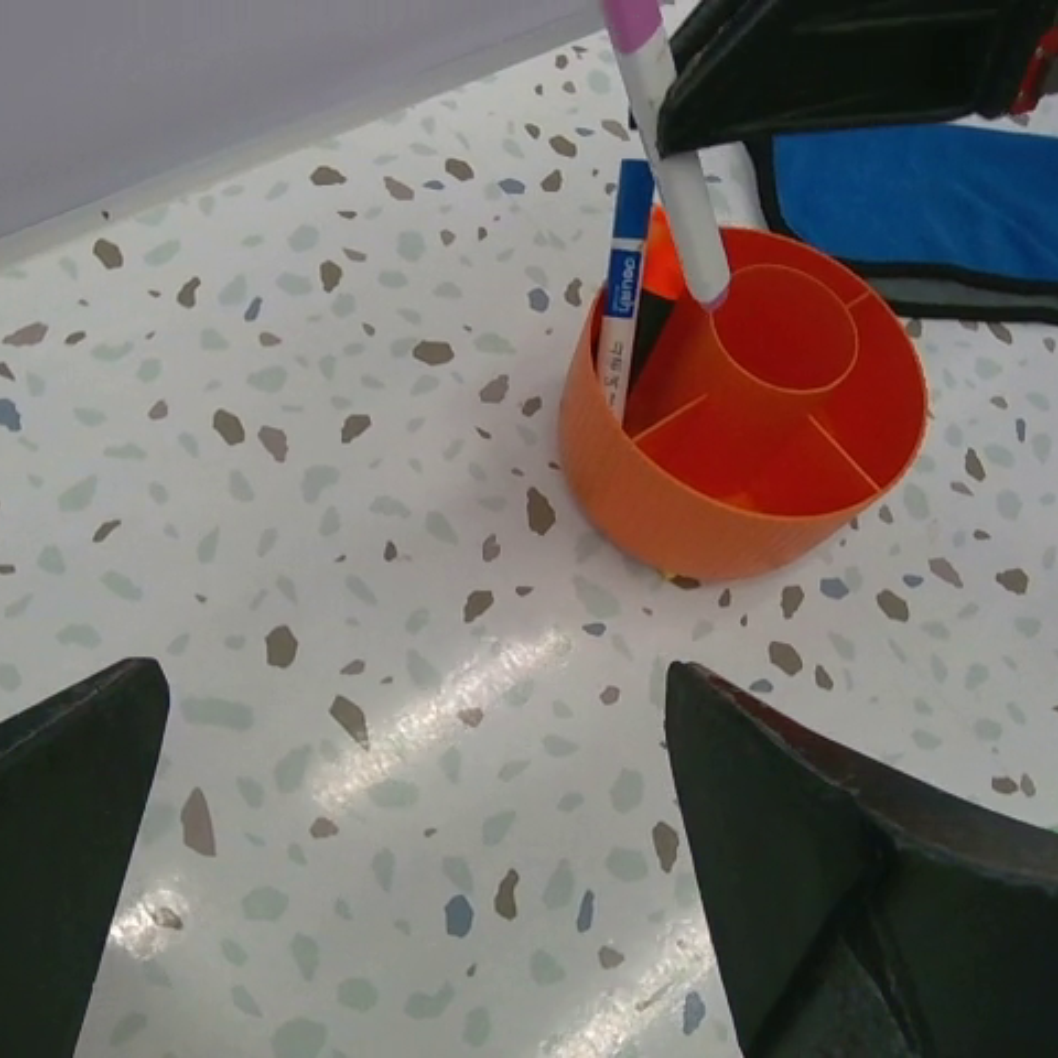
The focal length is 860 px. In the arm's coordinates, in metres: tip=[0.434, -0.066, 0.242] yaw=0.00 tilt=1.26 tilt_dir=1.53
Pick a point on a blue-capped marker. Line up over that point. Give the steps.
Blue-capped marker: pixel (633, 186)
Spot straight below the gripper: (361, 817)
Error right in the picture ≈ 0.094 m
Error up in the picture ≈ 0.231 m
Picture right, in the arm's axes = (cos(yaw), sin(yaw)) = (cos(0.00), sin(0.00)) = (1.000, 0.000)
Picture up, in the arm's axes = (-sin(yaw), cos(yaw)) = (0.000, 1.000)
Move = error right × picture right + error up × picture up = 0.094 × (1.000, 0.000) + 0.231 × (0.000, 1.000) = (0.094, 0.231) m
New position = tip + move = (0.434, -0.066) + (0.094, 0.231) = (0.528, 0.165) m
Distance to move = √(0.094² + 0.231²) = 0.249 m
Lined up to begin with (within 0.02 m)? 0.249 ≥ 0.02, so no
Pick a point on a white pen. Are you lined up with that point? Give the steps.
White pen: pixel (693, 243)
Spot straight below the gripper: (361, 817)
Error right in the picture ≈ 0.080 m
Error up in the picture ≈ 0.138 m
Picture right, in the arm's axes = (cos(yaw), sin(yaw)) = (cos(0.00), sin(0.00)) = (1.000, 0.000)
Picture up, in the arm's axes = (-sin(yaw), cos(yaw)) = (0.000, 1.000)
Move = error right × picture right + error up × picture up = 0.080 × (1.000, 0.000) + 0.138 × (0.000, 1.000) = (0.080, 0.138) m
New position = tip + move = (0.434, -0.066) + (0.080, 0.138) = (0.514, 0.072) m
Distance to move = √(0.080² + 0.138²) = 0.160 m
Lined up (within 0.02 m)? 0.160 ≥ 0.02, so no
